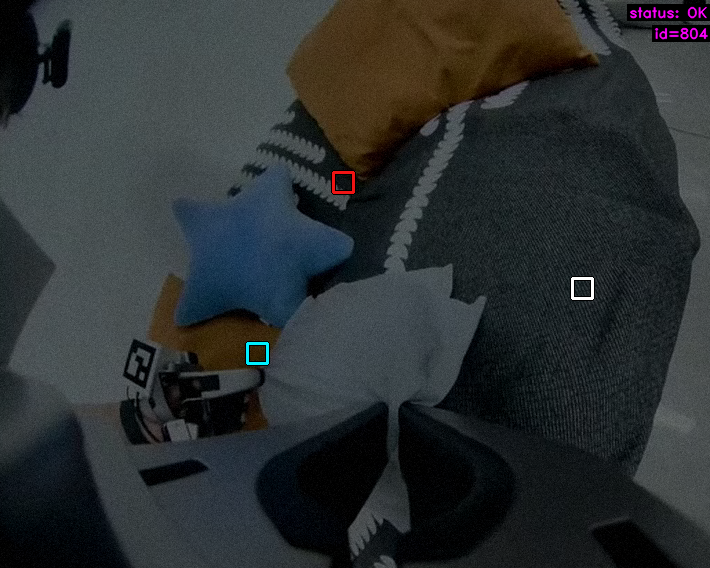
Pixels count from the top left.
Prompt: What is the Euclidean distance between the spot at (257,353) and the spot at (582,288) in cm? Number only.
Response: 41.8

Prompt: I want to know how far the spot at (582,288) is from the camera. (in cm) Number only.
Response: 8.8

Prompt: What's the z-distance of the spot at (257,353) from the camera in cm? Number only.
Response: 33.6

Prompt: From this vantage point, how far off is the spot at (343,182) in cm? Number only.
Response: 50.9

